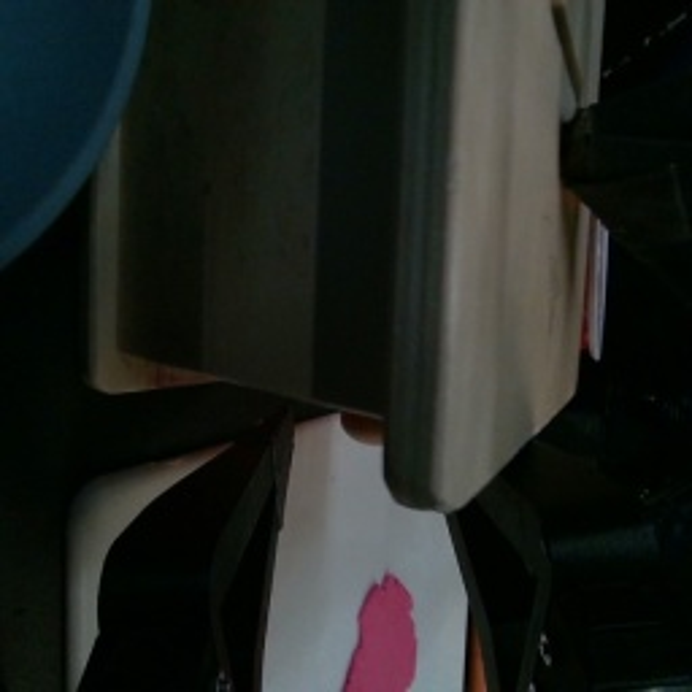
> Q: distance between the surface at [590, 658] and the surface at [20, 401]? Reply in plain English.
The 3D distance between the surface at [590, 658] and the surface at [20, 401] comes to 5.4 inches.
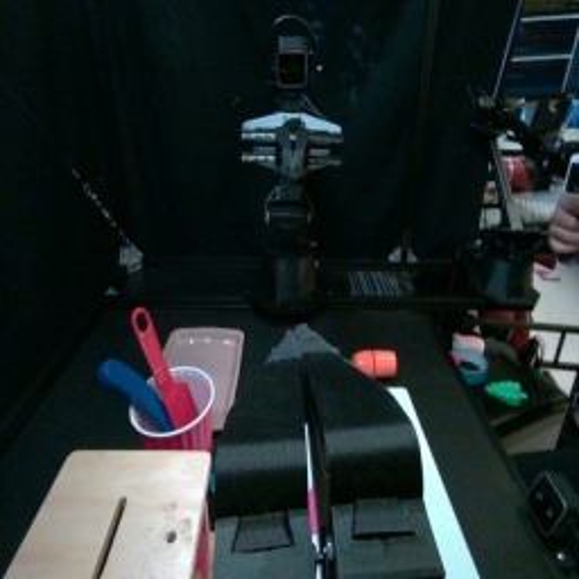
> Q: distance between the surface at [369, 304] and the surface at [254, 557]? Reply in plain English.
The 3D distance between the surface at [369, 304] and the surface at [254, 557] comes to 24.1 inches.
